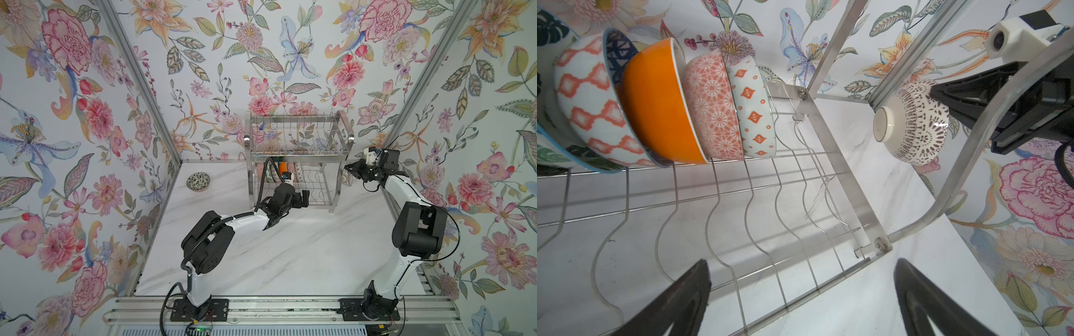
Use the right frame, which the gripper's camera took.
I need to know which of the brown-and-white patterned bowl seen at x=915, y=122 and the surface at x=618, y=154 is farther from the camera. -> brown-and-white patterned bowl seen at x=915, y=122
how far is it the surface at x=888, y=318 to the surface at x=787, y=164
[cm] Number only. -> 25.0
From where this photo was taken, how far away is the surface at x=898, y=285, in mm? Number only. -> 92
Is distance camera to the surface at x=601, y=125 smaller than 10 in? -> Yes
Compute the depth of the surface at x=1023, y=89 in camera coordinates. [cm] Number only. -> 13.6
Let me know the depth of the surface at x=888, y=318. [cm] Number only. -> 25.6
